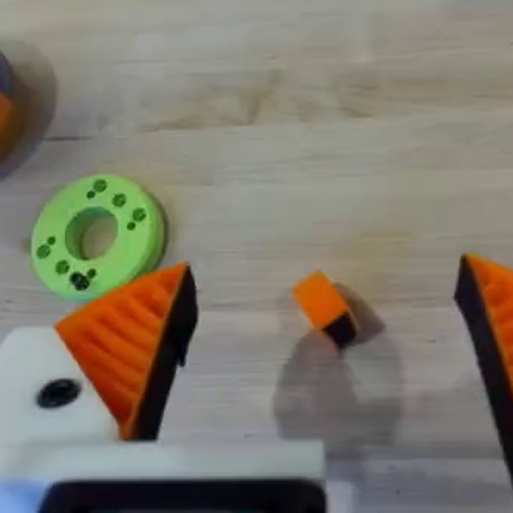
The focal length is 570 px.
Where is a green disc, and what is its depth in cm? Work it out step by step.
Location: (98, 197)
Edge pixels: (34, 265), (157, 204)
Apparent size = sqrt((157 - 34)**2 + (265 - 204)**2) = 137 px
Actual size ~ 9.2 cm
Depth = focal length * actual size / apparent size = 570 * 9.2 / 137 = 38.3 cm
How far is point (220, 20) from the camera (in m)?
0.447
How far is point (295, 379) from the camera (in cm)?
35.4
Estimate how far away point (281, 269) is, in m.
0.377
